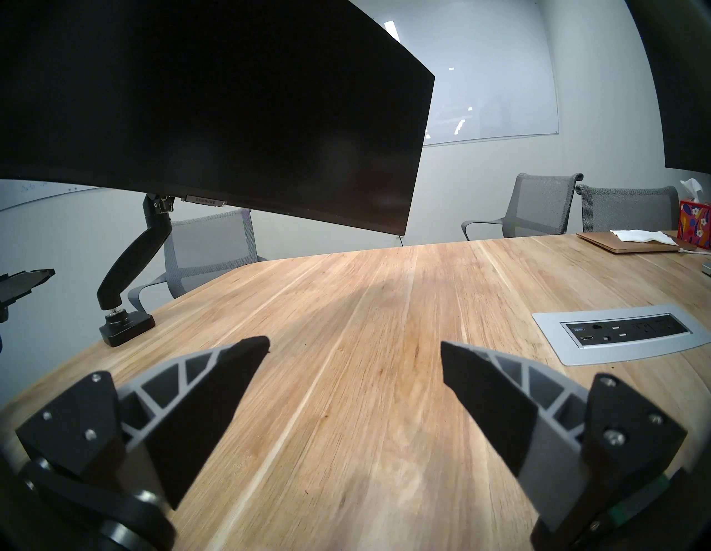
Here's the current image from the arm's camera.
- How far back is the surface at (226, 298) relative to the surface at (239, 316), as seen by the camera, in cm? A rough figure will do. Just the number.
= 11
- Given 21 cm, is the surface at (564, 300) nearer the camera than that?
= no
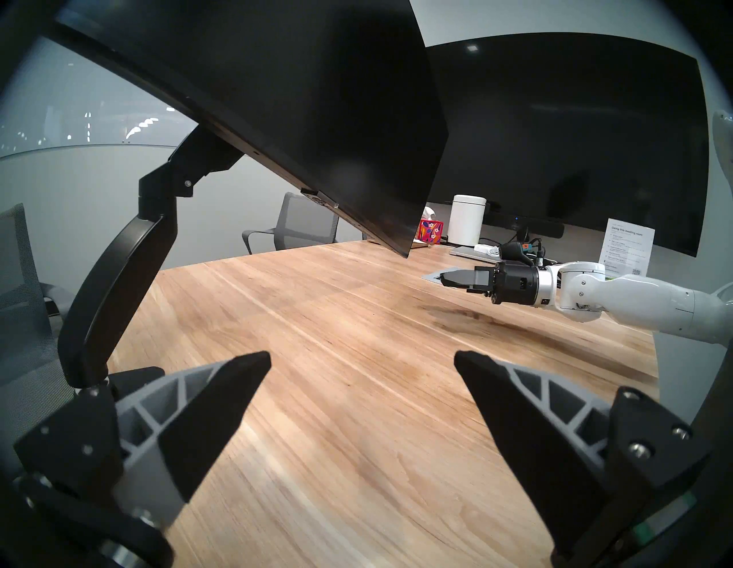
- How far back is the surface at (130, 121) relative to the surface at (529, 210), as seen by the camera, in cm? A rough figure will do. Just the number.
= 30
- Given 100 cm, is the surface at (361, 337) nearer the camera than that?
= yes
